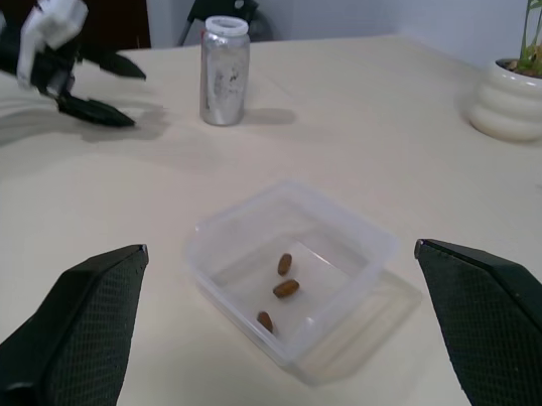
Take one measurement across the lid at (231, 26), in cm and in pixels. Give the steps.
Physical size ≈ 4.6 cm
Edges: (205, 23), (248, 29)
Apparent size = √((248 - 205)² + (29 - 23)²) = 43 px
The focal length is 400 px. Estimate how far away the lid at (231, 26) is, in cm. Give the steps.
Depth = focal length · physical size / apparent size = 400 · 4.6 / 43 = 42.8 cm
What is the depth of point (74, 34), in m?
0.362
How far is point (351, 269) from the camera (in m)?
0.300
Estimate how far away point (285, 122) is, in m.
0.503
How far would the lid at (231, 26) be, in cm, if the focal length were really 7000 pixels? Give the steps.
Depth = focal length · physical size / apparent size = 7000 · 4.6 / 43 = 748.8 cm
